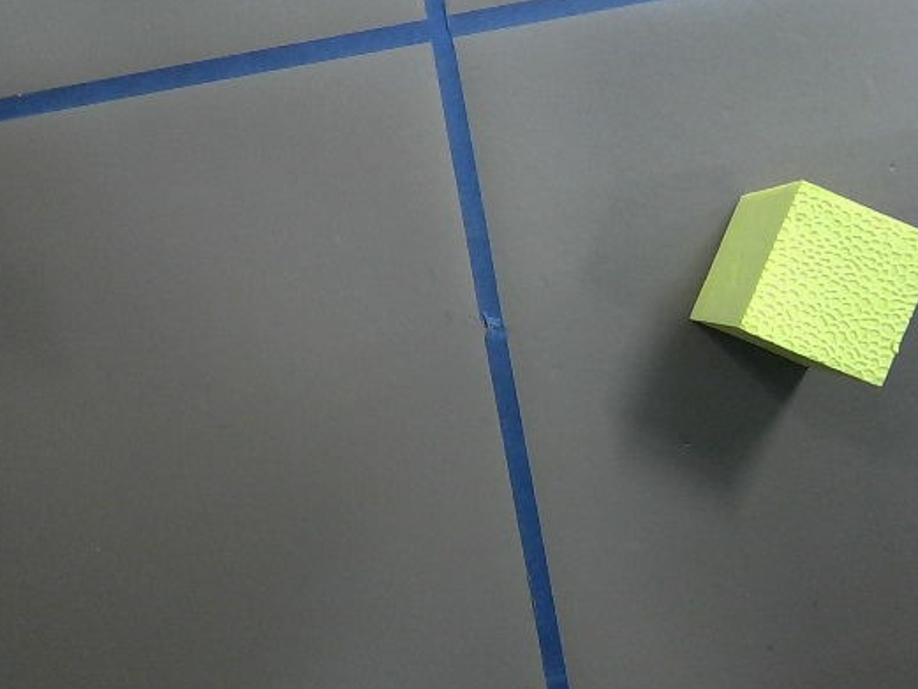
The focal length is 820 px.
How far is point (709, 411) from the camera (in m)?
0.372
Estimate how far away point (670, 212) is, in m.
0.368
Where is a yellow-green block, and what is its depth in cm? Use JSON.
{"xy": [816, 279], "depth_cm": 30.9}
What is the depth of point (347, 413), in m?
0.371
